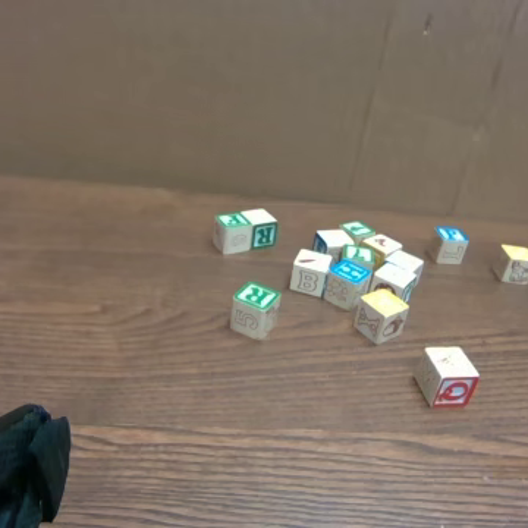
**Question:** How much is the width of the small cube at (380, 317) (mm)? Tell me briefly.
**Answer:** Roughly 44 mm.

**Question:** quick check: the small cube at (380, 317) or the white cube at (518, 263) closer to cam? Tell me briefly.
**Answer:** The small cube, it seems.

